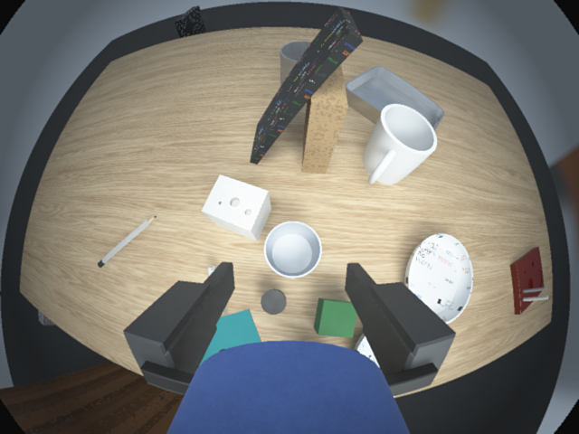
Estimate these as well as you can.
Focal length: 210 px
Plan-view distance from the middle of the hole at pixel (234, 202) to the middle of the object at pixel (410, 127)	0.23 m
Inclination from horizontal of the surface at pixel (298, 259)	0°
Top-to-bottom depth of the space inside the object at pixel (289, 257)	0.04 m
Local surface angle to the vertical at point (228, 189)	90°
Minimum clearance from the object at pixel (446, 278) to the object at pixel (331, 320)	0.07 m
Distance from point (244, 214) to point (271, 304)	0.11 m
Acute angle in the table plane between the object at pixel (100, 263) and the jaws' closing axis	37°
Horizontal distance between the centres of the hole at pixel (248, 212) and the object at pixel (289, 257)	0.06 m
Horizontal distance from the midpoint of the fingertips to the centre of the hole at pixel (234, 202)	0.10 m
